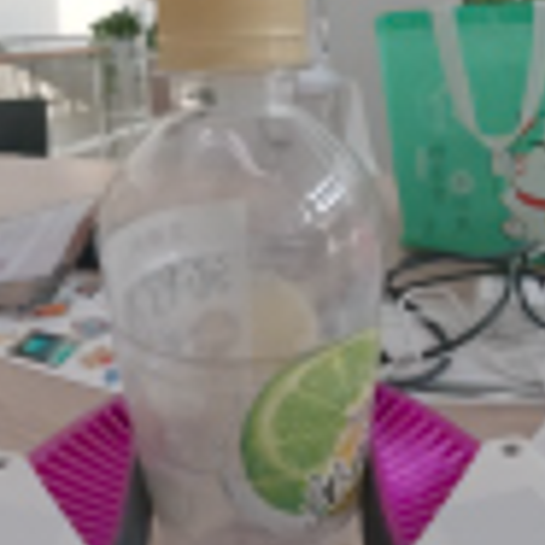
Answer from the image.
**Quick one: depth of the spot at 436,290? Use cm. Digits only.**
43.2

**For this image, determine the depth of the spot at 213,266. Use cm. Digits only.**
8.8

**is the spot at 395,149 further away than 80cm from cam**
No.

